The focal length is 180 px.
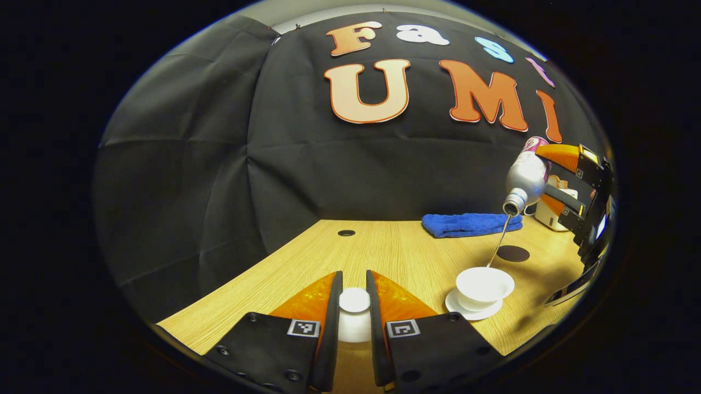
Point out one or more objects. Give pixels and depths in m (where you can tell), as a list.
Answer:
- dark round coaster (512,254)
- open white teacup (485,285)
- folded blue cloth (471,224): 0.454 m
- white teacup lid (355,312): 0.085 m
- wooden table (394,251): 0.407 m
- bottle (527,175)

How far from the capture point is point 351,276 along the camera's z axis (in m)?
0.30

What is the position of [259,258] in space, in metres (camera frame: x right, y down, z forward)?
(-0.398, 0.284, 0.651)

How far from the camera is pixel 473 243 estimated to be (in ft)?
1.25

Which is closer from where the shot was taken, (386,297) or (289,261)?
(386,297)

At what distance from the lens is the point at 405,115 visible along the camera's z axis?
50.4 centimetres

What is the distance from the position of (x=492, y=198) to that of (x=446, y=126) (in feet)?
1.15

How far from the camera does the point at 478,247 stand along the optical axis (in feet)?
1.17

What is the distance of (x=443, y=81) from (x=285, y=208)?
0.82 m

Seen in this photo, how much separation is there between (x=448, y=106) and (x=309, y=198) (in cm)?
64.2

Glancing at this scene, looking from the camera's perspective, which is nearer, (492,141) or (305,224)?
(492,141)

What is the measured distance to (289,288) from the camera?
25.3 cm

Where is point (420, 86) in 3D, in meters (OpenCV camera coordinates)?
(0.242, -0.456, 0.451)

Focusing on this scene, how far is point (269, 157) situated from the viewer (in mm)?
594

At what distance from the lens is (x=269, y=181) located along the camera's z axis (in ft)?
2.03

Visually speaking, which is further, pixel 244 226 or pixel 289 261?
pixel 244 226

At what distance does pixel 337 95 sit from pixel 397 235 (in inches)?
22.83

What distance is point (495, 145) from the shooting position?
0.43 meters
